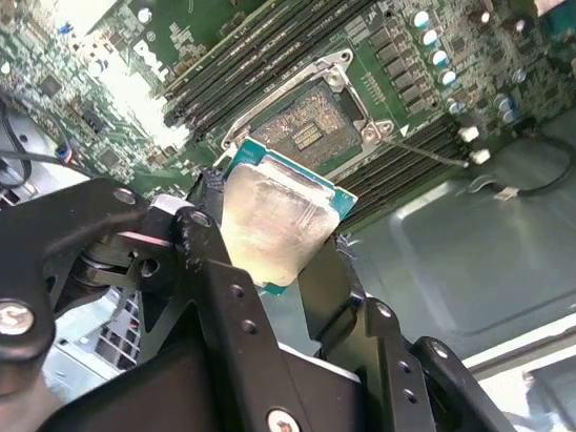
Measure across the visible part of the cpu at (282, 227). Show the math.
True span ≈ 4.0 cm
Endpoints: (222, 193), (318, 247)
Apparent span = √((318 − 222)² + (247 − 193)²) = 110 px
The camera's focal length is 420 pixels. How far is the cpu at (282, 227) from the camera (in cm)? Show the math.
Depth = focal length × true span / apparent span = 420 × 4.0 / 110 = 15.3 cm
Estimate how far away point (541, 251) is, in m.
0.224
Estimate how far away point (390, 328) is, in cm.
11.0
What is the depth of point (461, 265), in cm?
25.2
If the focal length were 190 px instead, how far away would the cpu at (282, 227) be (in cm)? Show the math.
Depth = focal length × true span / apparent span = 190 × 4.0 / 110 = 6.9 cm
